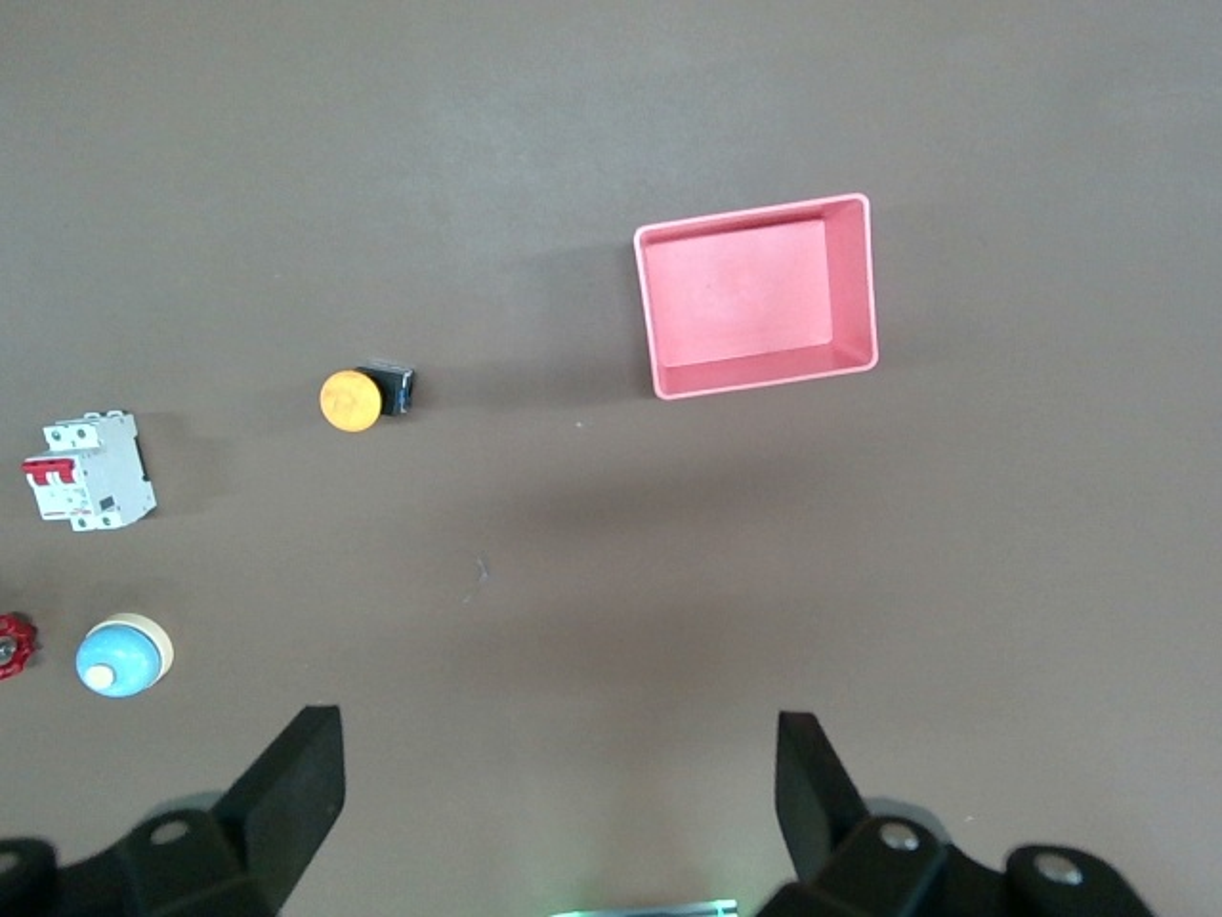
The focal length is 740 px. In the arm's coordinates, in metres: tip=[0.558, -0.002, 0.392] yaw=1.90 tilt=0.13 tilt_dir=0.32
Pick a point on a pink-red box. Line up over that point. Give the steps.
Pink-red box: at (753, 295)
Going straight down, the gripper lands at: (595, 411)
Offset right in the image ≈ 0.113 m
Offset up in the image ≈ 0.084 m
Image right, in the arm's axes = (cos(yaw), sin(yaw)) = (cos(1.90), sin(1.90)) = (-0.323, 0.946)
Image up, in the arm's axes = (-sin(yaw), cos(yaw)) = (-0.946, -0.323)
Move = offset right · image right + offset up · image up = 0.113 · (-0.323, 0.946) + 0.084 · (-0.946, -0.323) = (-0.116, 0.080) m
New position = tip + move = (0.558, -0.002) + (-0.116, 0.080) = (0.442, 0.078) m
Length of the move = √((-0.116)² + 0.080²) = 0.141 m
Lined up to begin with (within 0.02 m)? 0.141 ≥ 0.02, so no
